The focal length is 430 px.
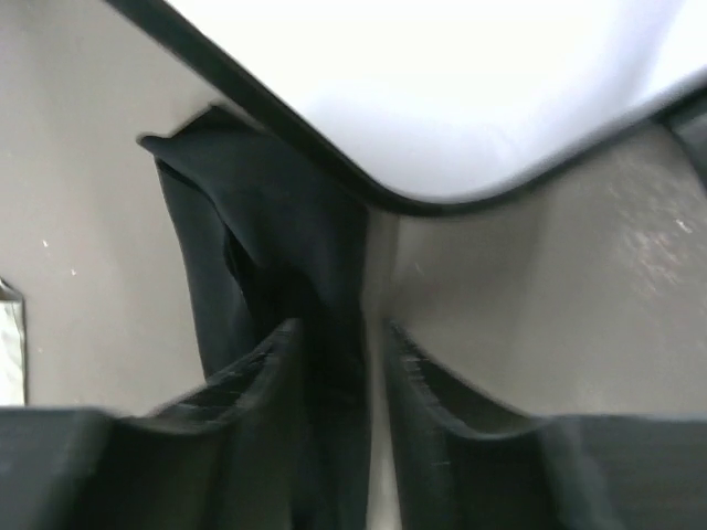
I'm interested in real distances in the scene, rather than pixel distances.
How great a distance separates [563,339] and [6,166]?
0.26m

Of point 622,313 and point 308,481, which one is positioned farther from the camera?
point 308,481

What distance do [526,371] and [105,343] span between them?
0.22 metres

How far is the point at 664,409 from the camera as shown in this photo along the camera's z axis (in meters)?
0.12

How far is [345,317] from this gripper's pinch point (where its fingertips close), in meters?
0.004

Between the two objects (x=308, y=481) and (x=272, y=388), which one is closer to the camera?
(x=272, y=388)

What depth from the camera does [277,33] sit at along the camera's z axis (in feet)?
0.41

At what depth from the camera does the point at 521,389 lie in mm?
139

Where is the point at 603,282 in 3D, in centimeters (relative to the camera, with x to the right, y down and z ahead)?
(6.8, 0.4, 11.6)

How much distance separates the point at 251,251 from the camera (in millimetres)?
142

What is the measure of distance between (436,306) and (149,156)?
0.12 meters

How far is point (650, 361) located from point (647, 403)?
0.047ft

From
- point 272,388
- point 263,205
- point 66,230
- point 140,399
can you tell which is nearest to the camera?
point 272,388

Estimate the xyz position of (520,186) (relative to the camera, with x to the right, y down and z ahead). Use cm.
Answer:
(3.3, -1.6, 8.6)

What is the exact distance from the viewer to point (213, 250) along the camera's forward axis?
151 millimetres

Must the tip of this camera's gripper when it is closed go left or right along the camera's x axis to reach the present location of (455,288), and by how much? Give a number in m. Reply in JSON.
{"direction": "right", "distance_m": 0.036}

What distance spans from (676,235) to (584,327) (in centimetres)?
3.4

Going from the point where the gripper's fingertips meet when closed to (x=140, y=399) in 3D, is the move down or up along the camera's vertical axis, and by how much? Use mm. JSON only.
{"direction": "down", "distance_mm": 55}

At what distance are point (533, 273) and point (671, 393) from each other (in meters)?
0.05

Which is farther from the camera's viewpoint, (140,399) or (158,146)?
(140,399)

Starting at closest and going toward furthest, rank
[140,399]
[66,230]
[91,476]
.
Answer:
[91,476] → [66,230] → [140,399]

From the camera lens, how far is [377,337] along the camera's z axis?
0.505 ft

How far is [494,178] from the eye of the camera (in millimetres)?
87

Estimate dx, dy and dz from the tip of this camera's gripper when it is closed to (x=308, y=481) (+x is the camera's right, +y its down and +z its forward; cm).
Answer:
(-1.4, 6.4, 2.1)

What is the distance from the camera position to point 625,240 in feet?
0.36

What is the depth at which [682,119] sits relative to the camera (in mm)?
67

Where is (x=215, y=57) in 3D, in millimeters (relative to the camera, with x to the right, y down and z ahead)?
(-20, -31, 64)
